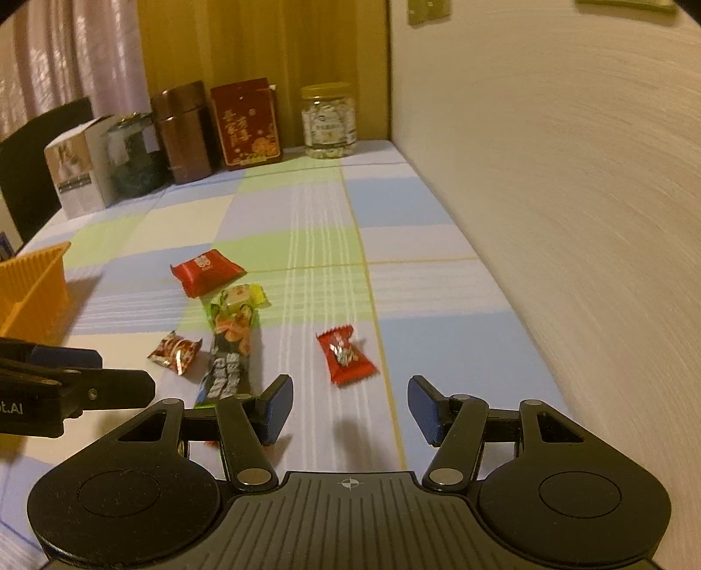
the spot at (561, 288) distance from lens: 19.7 cm
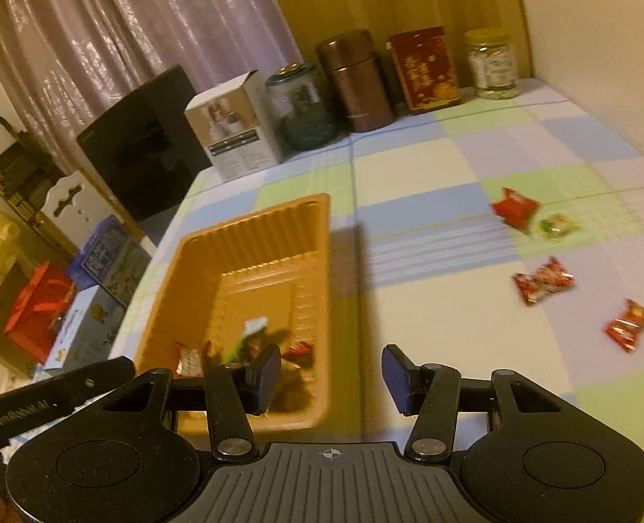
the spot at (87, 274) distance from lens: 75.5 cm
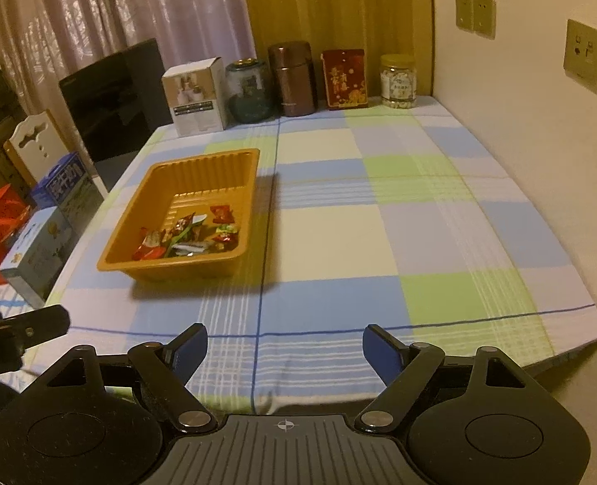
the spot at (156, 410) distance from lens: 6.1 cm
